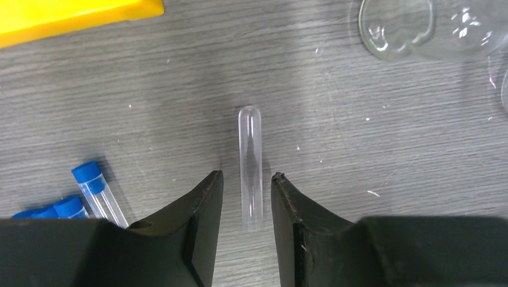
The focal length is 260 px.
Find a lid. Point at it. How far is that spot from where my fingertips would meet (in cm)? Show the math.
Where the fingertips would meet: at (245, 178), depth ≈ 14.9 cm
Lid: at (67, 206), depth ≈ 14.6 cm
Forward = object depth - fingertip depth = 14.6 - 14.9 = -0.3 cm
Right of the fingertips ≈ -10.1 cm
Down from the fingertips ≈ 1.6 cm
Straight-line distance = √(forward² + right² + down²) = √((-0.3)² + (-10.1)² + 1.6²) = 10.2 cm
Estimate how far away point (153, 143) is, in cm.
14.9
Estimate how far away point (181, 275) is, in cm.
6.4
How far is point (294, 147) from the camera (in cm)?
15.6
